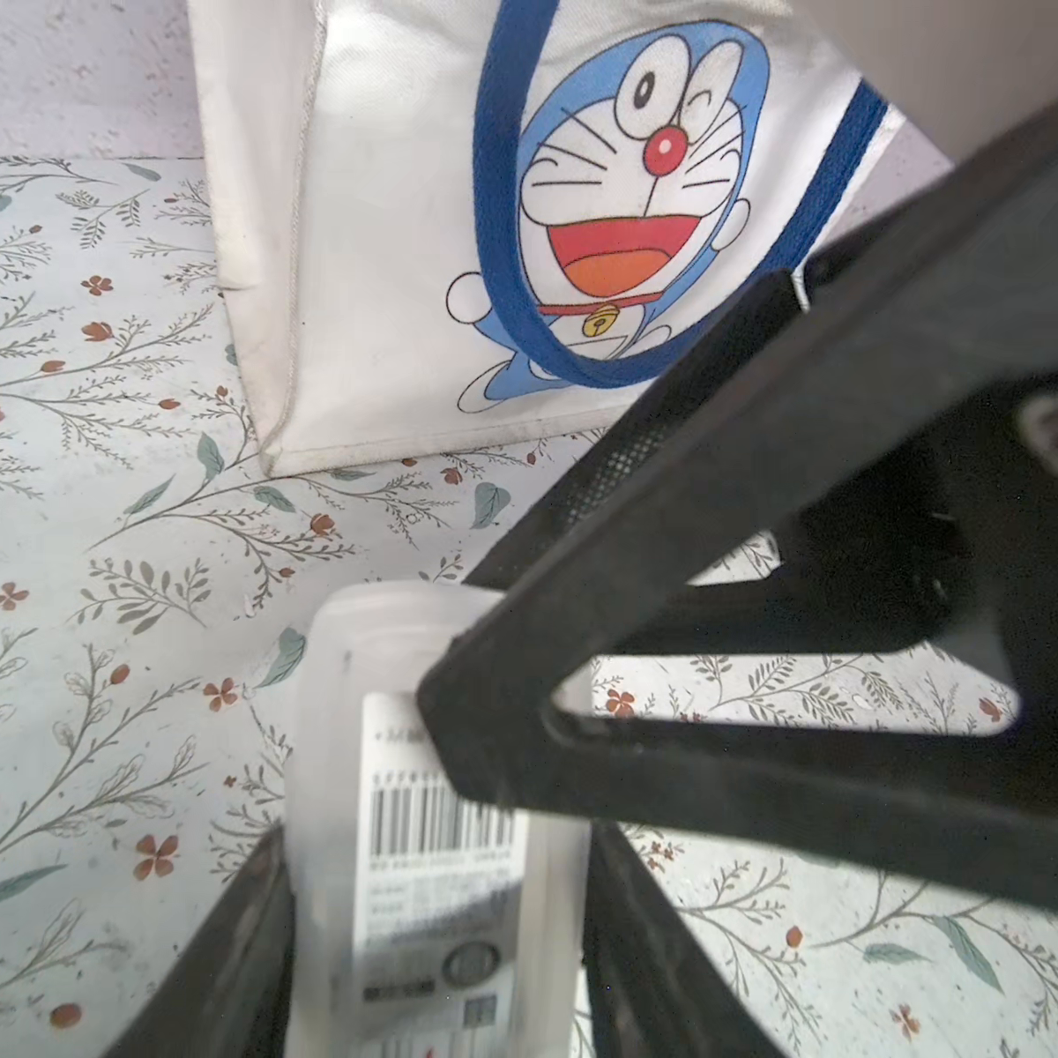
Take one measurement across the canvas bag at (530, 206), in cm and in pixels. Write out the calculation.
Physical span ≈ 30.4 cm
Edge pixels: (216, 239), (864, 172)
Span in pixels = √((864 − 216)² + (239 − 172)²) = 651 px
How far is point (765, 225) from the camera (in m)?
0.284
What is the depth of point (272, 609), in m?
0.254
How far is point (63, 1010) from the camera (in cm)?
17.1
